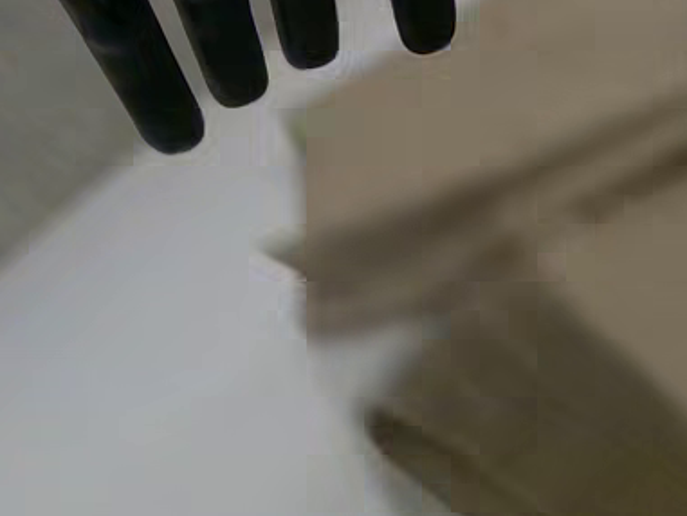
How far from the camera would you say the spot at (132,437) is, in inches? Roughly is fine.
About 16 in
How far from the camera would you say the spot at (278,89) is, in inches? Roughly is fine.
About 25 in
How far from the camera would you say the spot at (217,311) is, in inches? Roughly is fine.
About 17 in
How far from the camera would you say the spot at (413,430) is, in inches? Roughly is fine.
About 11 in
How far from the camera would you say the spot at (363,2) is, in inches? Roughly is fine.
About 26 in
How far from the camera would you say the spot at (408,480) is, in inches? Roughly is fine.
About 10 in
